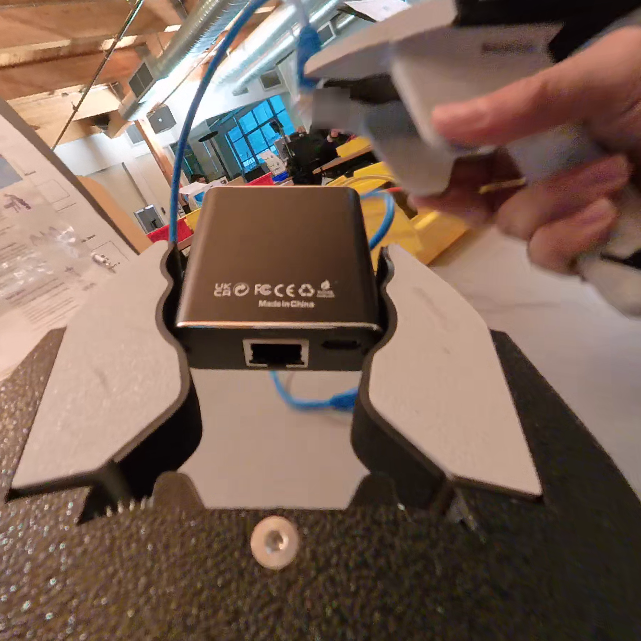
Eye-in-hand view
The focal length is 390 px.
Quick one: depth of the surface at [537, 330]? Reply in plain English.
The z-distance from the camera to the surface at [537, 330] is 0.284 metres.
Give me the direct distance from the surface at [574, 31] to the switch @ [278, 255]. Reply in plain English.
The surface at [574, 31] and the switch @ [278, 255] sit about 0.141 metres from each other.
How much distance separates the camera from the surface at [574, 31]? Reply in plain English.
Along the camera's viewing axis, the surface at [574, 31] is 0.142 metres out.
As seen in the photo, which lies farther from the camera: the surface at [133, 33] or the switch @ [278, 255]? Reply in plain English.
Of the surface at [133, 33] and the switch @ [278, 255], the one with the larger depth is the surface at [133, 33].
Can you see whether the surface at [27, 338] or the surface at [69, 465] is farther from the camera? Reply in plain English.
Between the surface at [27, 338] and the surface at [69, 465], the object deeper in the scene is the surface at [27, 338].
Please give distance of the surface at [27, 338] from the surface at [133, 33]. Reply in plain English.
Measured point to point, the surface at [27, 338] and the surface at [133, 33] are 5.436 metres apart.
